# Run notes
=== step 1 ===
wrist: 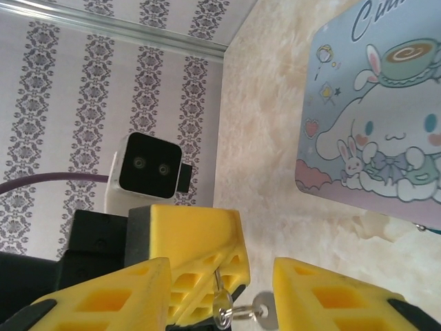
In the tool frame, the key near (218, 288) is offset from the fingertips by 1 mm left, 23 mm down and 12 mm forward.
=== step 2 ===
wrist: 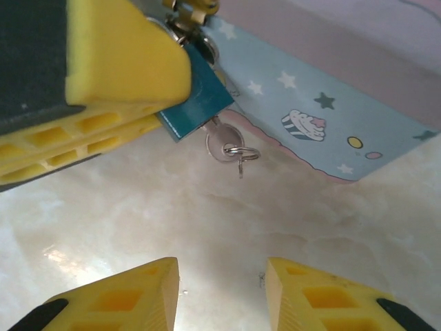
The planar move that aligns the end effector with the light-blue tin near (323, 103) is 32 mm right and 54 mm up.
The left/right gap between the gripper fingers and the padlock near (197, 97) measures 8 mm left.
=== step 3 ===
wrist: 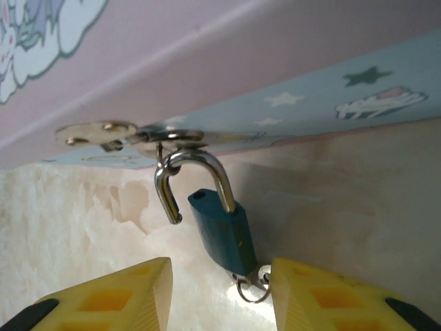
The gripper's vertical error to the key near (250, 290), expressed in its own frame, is 17 mm down.
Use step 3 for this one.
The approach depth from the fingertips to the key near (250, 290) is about 6 mm.
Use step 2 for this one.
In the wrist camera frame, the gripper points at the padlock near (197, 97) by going up.
